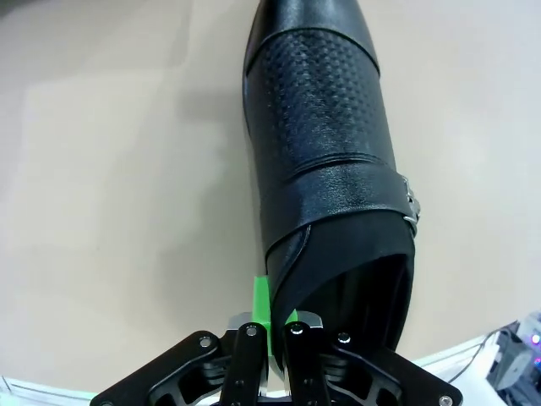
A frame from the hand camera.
Query: What is the direct line distance between the spot at pixel [19, 196] and the black shoe at [325, 153]? Answer in centimeters.
Result: About 21.6 cm, straight-line.
Query: What is the depth value of the black shoe at [325, 153]? Answer in centimeters.
Result: 12.2 cm or so.
Query: Who's farther from the camera here, the spot at pixel [253, 345] or the spot at pixel [169, 197]?
Result: The spot at pixel [169, 197], I'd say.
Query: the camera and the spot at pixel [313, 205] less than 7 cm apart? (yes/no)
Result: No
